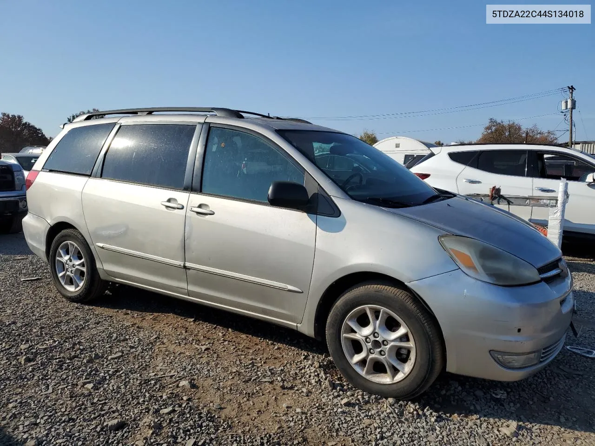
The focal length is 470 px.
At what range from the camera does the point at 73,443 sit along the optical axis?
248 centimetres

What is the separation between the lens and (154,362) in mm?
3441

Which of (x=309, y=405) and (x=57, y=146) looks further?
(x=57, y=146)

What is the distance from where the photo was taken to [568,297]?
3.05 metres

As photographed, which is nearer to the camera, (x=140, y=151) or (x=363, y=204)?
(x=363, y=204)

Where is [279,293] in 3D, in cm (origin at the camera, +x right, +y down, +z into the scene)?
(-13, 51, 336)

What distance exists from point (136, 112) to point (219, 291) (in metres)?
2.14

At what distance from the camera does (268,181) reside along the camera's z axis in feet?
11.5

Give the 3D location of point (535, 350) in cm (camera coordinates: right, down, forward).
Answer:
(140, 75, 276)

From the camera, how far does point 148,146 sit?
422cm

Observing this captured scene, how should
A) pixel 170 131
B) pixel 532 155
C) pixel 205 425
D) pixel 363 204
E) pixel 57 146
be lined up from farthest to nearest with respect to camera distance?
1. pixel 532 155
2. pixel 57 146
3. pixel 170 131
4. pixel 363 204
5. pixel 205 425

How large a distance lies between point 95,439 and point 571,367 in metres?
3.28

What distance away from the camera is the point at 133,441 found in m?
2.51

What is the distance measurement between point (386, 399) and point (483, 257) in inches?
42.5

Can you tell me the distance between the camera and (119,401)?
289 cm

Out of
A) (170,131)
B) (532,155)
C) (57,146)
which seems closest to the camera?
(170,131)

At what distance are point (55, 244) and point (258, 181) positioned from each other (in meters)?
2.51

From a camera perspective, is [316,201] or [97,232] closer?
[316,201]

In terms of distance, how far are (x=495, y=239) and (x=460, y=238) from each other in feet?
0.86

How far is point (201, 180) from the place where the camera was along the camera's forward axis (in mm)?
3791

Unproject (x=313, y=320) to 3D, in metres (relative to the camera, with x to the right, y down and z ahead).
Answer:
(0.11, 0.68, 3.26)

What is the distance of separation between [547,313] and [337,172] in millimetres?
1661

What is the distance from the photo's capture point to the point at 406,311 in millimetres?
2828
